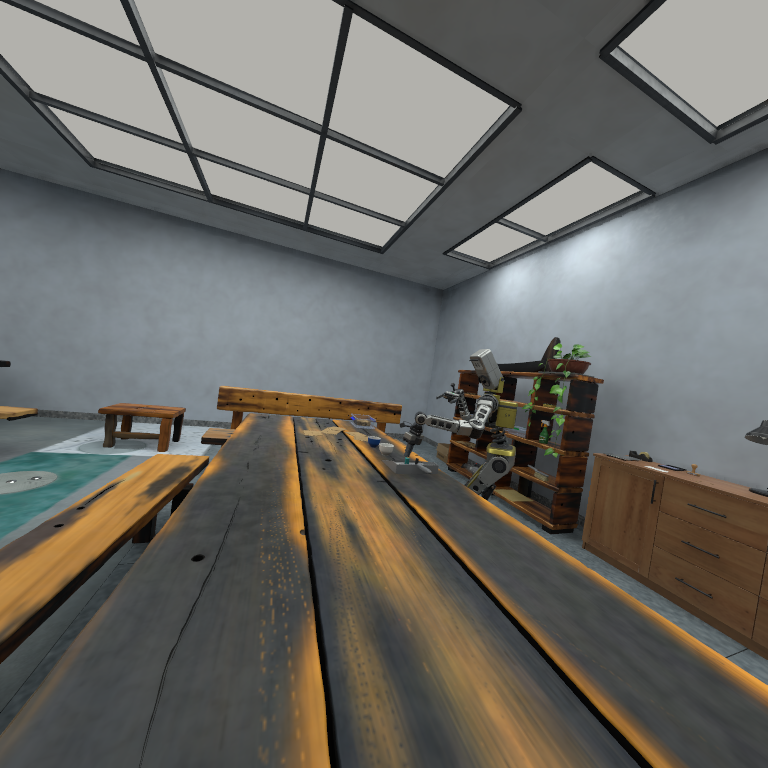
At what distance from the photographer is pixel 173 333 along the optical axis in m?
4.48

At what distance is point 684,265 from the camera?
2393 mm

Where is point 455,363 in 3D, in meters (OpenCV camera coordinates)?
(1.321, -0.379, 5.314)

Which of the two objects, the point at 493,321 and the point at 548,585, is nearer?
the point at 548,585

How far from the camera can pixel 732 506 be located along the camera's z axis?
1689 millimetres

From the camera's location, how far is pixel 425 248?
430.0 cm

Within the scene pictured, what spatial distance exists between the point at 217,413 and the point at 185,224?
2.98m

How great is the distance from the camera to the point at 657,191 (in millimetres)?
2582

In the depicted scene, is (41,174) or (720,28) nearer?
(720,28)

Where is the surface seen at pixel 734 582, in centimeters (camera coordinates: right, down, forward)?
(200.7, 113.7, 164.7)

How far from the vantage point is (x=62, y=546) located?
1.09 meters

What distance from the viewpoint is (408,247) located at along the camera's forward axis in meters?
4.34

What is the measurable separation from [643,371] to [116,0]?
465.1 cm

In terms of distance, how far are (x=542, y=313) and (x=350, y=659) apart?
402.5cm

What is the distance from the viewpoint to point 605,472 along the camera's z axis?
234.6cm

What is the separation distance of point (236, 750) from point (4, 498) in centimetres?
301.7

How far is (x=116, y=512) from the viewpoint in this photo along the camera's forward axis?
4.427 ft

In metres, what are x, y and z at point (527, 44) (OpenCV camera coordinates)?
(0.817, -1.933, 1.638)

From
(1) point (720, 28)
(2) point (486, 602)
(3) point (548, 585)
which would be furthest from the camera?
(1) point (720, 28)

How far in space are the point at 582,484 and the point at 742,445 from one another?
1.07 metres

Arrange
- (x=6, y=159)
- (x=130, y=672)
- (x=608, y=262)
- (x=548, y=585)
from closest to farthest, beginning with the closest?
1. (x=130, y=672)
2. (x=548, y=585)
3. (x=608, y=262)
4. (x=6, y=159)

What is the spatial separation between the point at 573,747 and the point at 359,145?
342.2cm

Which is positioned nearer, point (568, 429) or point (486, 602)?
point (486, 602)
